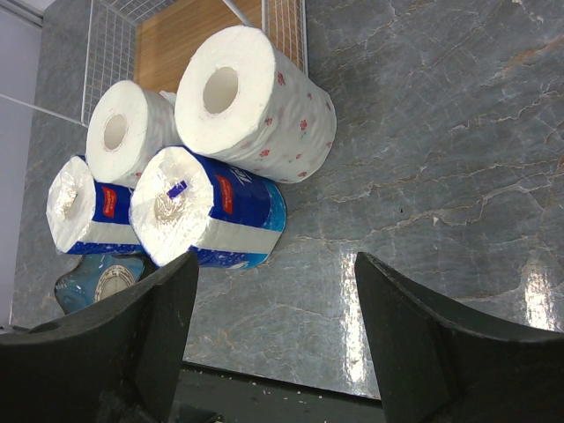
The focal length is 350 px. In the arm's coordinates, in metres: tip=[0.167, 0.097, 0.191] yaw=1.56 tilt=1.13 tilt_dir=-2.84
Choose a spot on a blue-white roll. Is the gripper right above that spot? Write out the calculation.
Blue-white roll: pixel (200, 204)
Going straight down, the gripper lands at: (392, 265)
Error right in the picture ≈ -0.119 m
Error up in the picture ≈ 0.049 m
Picture right, in the arm's axes = (cos(yaw), sin(yaw)) = (cos(1.56), sin(1.56)) = (0.011, 1.000)
Picture up, in the arm's axes = (-sin(yaw), cos(yaw)) = (-1.000, 0.011)
Move = error right × picture right + error up × picture up = -0.119 × (0.011, 1.000) + 0.049 × (-1.000, 0.011) = (-0.050, -0.118) m
Target = tip + move = (0.167, 0.097) + (-0.050, -0.118) = (0.117, -0.021) m
Distance to move = √((-0.050)² + (-0.118)²) = 0.128 m
Lined up (within 0.02 m)? 0.128 ≥ 0.02, so no
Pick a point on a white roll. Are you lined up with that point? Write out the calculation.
White roll: pixel (249, 112)
Going straight down, the gripper lands at: (392, 265)
Error right in the picture ≈ -0.066 m
Error up in the picture ≈ 0.112 m
Picture right, in the arm's axes = (cos(yaw), sin(yaw)) = (cos(1.56), sin(1.56)) = (0.011, 1.000)
Picture up, in the arm's axes = (-sin(yaw), cos(yaw)) = (-1.000, 0.011)
Move = error right × picture right + error up × picture up = -0.066 × (0.011, 1.000) + 0.112 × (-1.000, 0.011) = (-0.113, -0.065) m
Target = tip + move = (0.167, 0.097) + (-0.113, -0.065) = (0.054, 0.032) m
Distance to move = √((-0.113)² + (-0.065)²) = 0.130 m
Lined up (within 0.02 m)? 0.130 ≥ 0.02, so no
